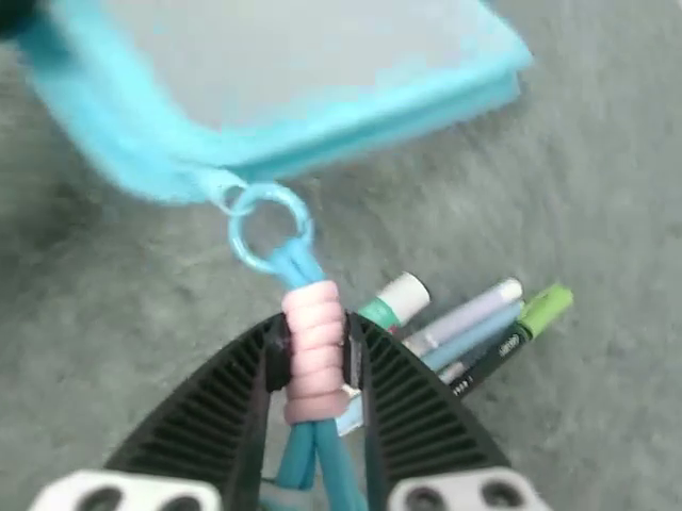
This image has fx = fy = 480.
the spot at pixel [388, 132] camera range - 28 centimetres
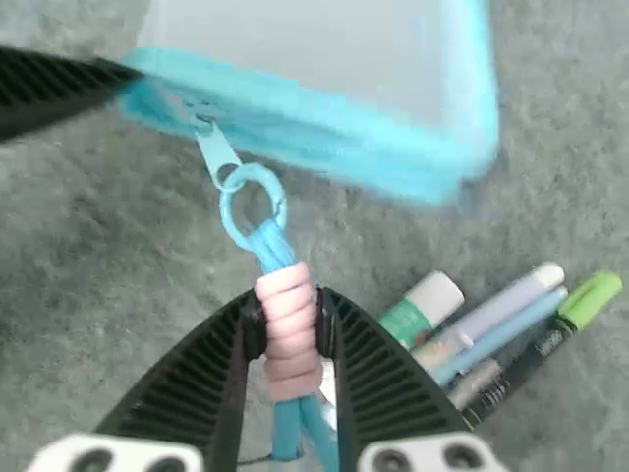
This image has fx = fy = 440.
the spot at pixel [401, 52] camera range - 24 centimetres
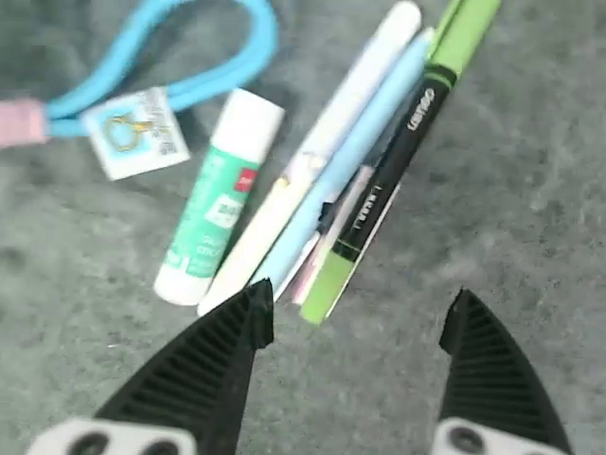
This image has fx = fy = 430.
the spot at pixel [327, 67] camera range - 17 centimetres
